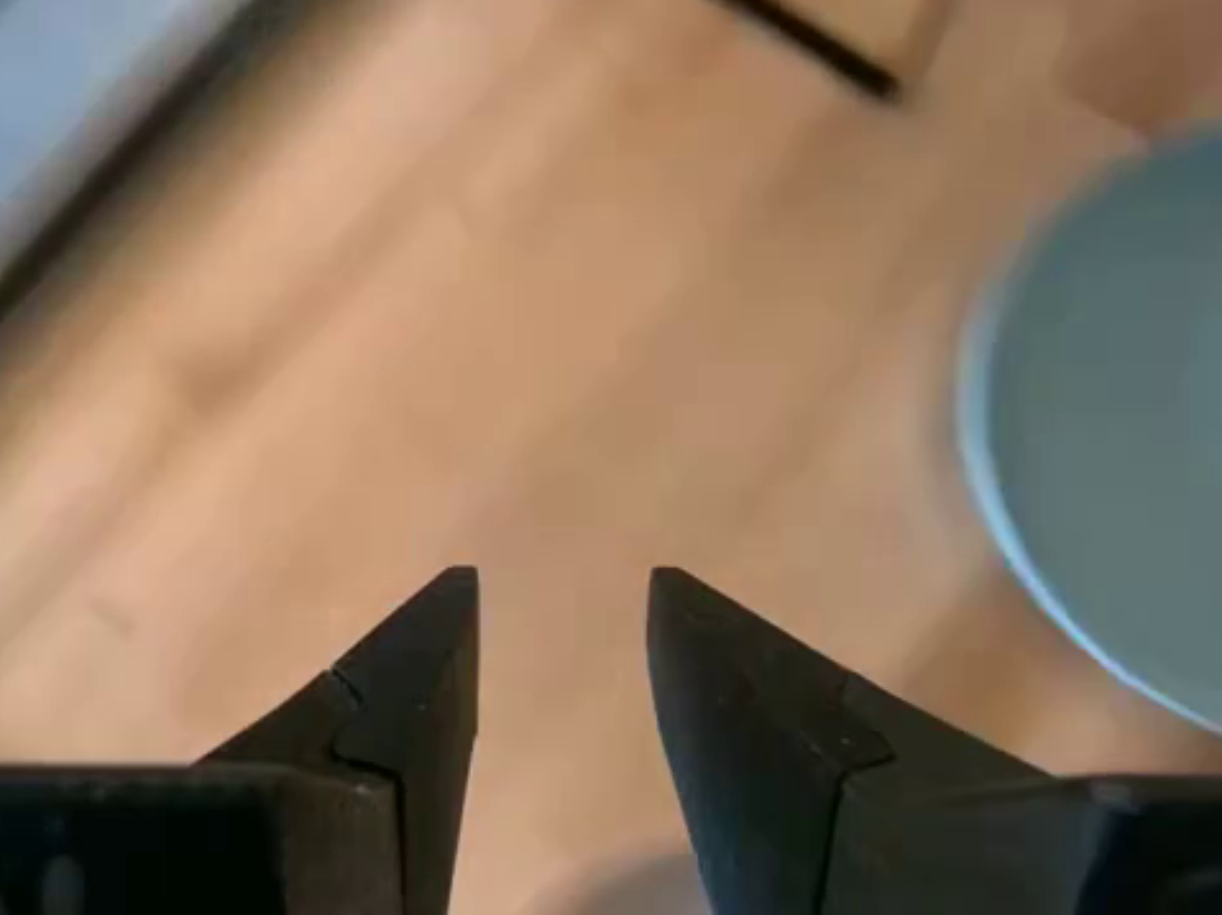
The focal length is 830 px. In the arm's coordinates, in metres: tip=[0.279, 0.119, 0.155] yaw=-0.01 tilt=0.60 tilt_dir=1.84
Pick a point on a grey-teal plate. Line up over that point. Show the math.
Grey-teal plate: pixel (1174, 456)
Spot straight below the gripper: (627, 631)
Gap right in the image ≈ 0.166 m
Gap up in the image ≈ 0.050 m
Image right, in the arm's axes = (cos(yaw), sin(yaw)) = (cos(-0.01), sin(-0.01)) = (1.000, -0.010)
Image up, in the arm's axes = (-sin(yaw), cos(yaw)) = (0.010, 1.000)
Move = gap right × image right + gap up × image up = 0.166 × (1.000, -0.010) + 0.050 × (0.010, 1.000) = (0.167, 0.048) m
New position = tip + move = (0.279, 0.119) + (0.167, 0.048) = (0.446, 0.167) m
Length of the move = √(0.167² + 0.048²) = 0.174 m
Lined up to begin with (within 0.02 m)? 0.174 ≥ 0.02, so no
